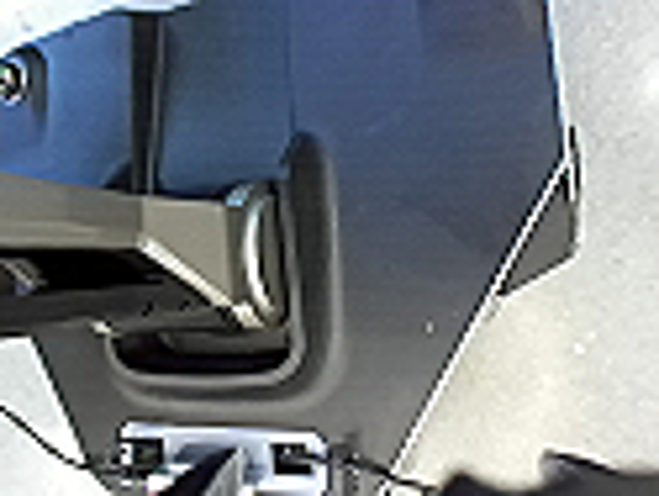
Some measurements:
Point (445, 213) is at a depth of 15 in.
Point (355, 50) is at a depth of 16 in.
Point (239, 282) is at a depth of 13 in.
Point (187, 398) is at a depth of 17 in.
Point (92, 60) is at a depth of 20 in.
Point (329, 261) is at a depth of 16 in.
